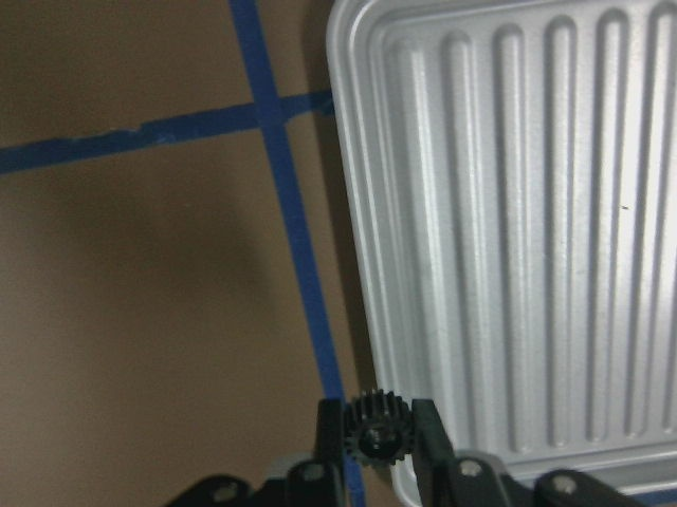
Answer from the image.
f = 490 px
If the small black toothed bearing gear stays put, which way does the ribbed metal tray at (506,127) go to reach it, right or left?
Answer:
left
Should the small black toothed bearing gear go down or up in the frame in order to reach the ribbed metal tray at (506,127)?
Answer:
up
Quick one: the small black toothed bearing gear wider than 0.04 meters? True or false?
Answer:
False
